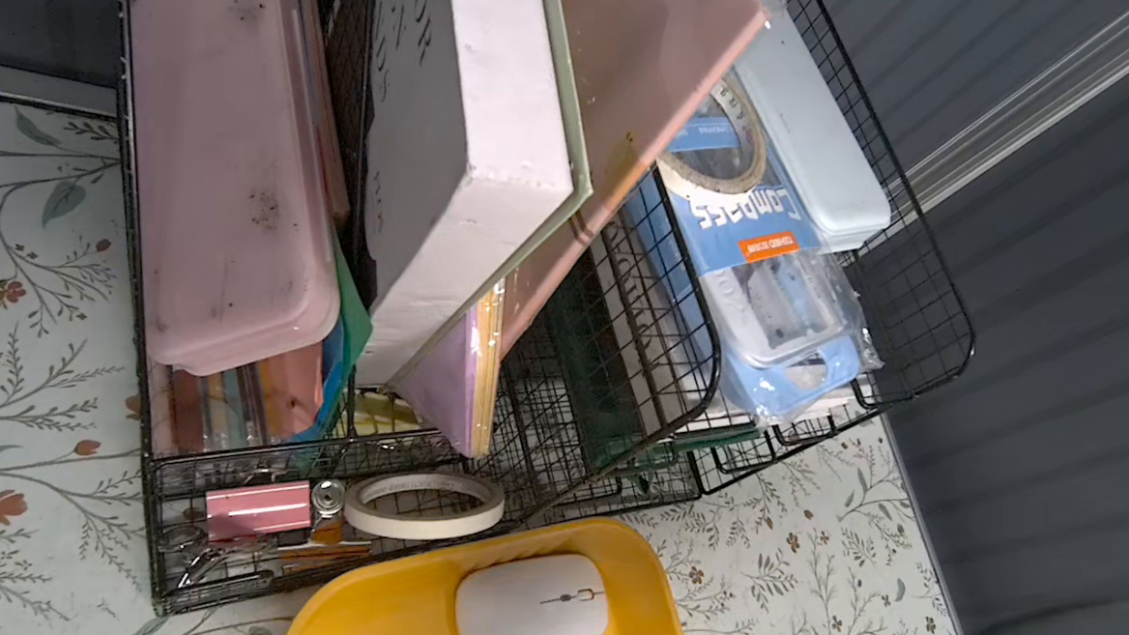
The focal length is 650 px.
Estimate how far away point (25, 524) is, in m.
0.32
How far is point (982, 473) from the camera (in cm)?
71.9
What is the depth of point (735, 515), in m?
0.57
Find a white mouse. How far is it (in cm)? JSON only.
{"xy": [532, 607], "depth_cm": 41.4}
